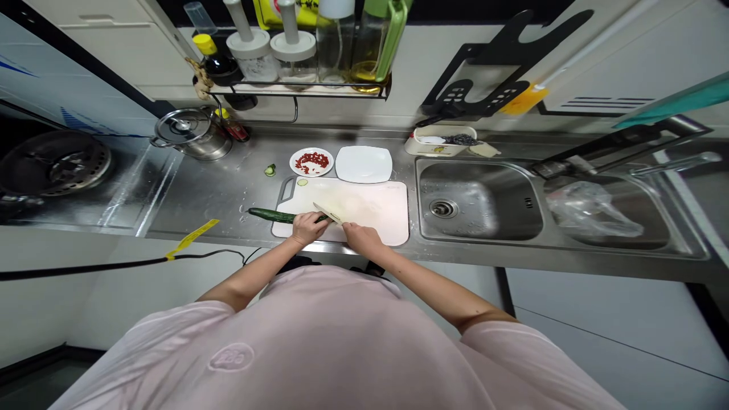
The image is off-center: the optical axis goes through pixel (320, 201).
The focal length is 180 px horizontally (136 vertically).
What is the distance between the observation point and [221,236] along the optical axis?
55.0 centimetres

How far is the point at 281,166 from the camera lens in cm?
62.3

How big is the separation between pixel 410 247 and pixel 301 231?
310mm

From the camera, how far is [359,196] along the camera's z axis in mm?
559

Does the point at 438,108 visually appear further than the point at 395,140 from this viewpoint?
No

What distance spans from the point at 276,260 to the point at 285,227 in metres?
0.139

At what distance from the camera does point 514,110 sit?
44.8 cm

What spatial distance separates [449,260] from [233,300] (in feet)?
1.774

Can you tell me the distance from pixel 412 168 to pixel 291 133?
467 mm

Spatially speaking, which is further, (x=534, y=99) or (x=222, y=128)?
(x=222, y=128)

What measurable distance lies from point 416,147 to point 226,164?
2.166 ft

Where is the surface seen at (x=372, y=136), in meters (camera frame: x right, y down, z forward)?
(0.187, -0.307, 0.646)

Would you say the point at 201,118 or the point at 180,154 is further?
the point at 180,154

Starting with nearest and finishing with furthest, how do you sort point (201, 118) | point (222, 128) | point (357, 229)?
point (357, 229), point (201, 118), point (222, 128)

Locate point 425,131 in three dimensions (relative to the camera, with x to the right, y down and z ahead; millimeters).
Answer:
(347, -309, 600)

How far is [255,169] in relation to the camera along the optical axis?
63.6 centimetres

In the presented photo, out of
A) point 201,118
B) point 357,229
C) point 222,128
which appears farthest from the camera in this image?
point 222,128

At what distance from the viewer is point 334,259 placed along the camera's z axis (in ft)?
3.642

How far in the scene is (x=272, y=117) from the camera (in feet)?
2.136

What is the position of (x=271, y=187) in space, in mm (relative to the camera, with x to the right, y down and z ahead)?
(-161, -62, 594)

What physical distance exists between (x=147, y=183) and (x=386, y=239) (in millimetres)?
839

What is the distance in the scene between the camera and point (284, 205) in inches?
22.06

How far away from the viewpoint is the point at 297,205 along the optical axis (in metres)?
0.560
